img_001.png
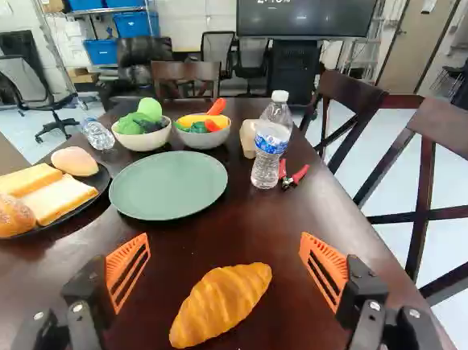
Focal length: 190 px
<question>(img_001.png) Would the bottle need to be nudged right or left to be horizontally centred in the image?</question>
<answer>Right</answer>
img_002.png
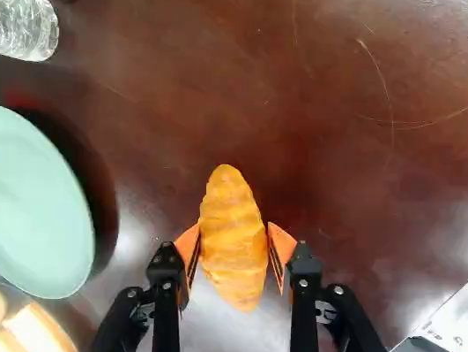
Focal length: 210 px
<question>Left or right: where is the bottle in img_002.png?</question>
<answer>Left</answer>
